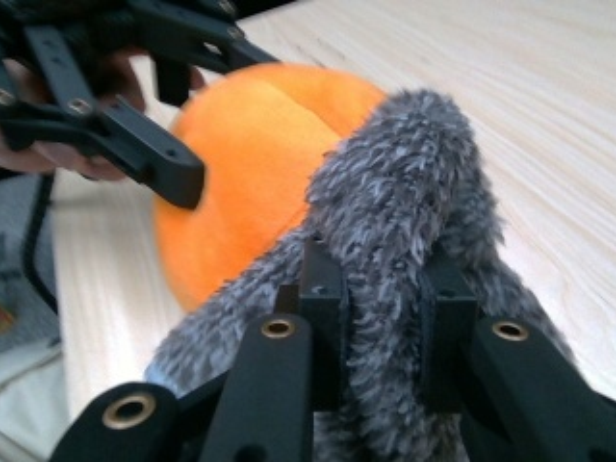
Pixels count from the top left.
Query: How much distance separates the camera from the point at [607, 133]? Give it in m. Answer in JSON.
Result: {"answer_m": 0.283}
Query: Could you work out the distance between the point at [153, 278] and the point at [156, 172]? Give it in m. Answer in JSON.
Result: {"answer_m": 0.137}
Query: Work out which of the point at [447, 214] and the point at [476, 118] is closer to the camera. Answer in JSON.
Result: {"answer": "point at [447, 214]"}
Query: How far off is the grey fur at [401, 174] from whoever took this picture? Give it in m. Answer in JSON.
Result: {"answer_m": 0.081}
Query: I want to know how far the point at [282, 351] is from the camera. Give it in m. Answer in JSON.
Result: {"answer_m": 0.063}
